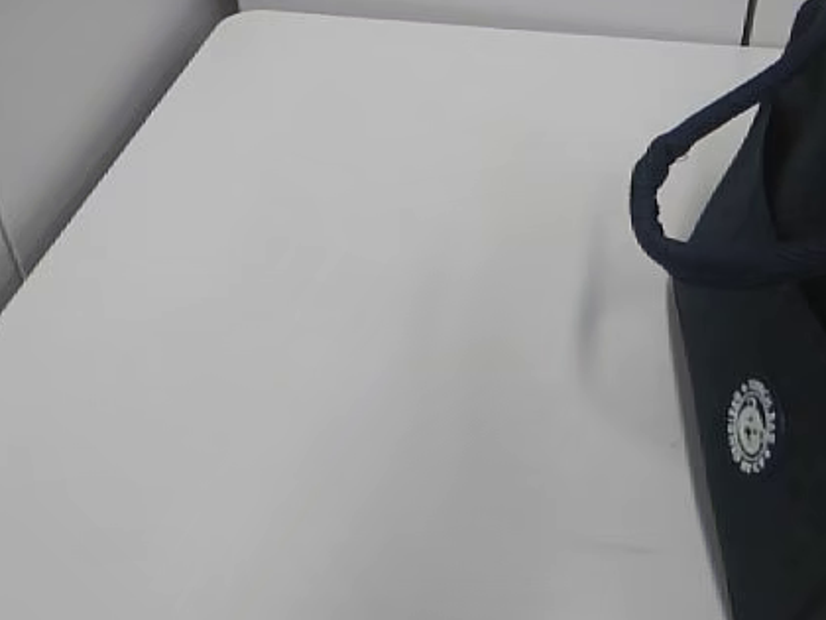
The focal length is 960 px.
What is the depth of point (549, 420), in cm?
44.4
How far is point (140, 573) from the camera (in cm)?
38.4
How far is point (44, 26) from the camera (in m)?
0.55
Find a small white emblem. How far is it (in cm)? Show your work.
Location: (750, 420)
Endpoints: (753, 378), (753, 473)
Size in the image = 473 - 378 = 95 px
Actual size ≈ 3.5 cm
Depth = focal length · actual size / size in the image = 960 · 3.5 / 95 = 35.4 cm
